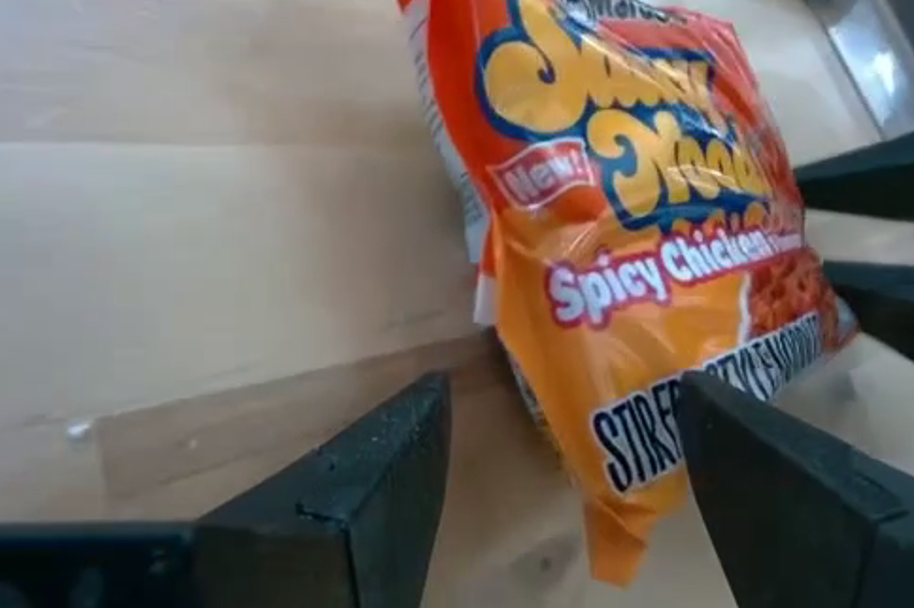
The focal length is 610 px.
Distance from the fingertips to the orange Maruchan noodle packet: five centimetres.
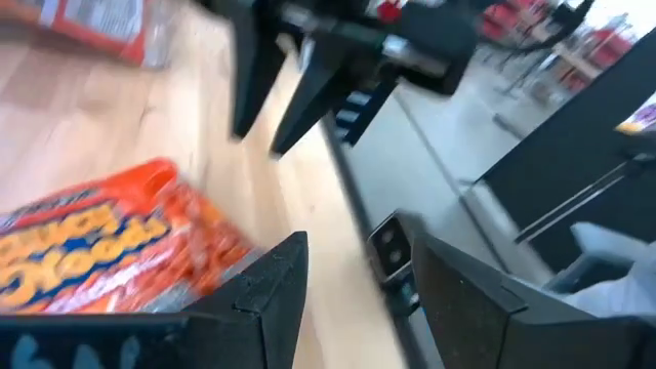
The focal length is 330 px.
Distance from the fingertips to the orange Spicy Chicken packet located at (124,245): twelve centimetres.
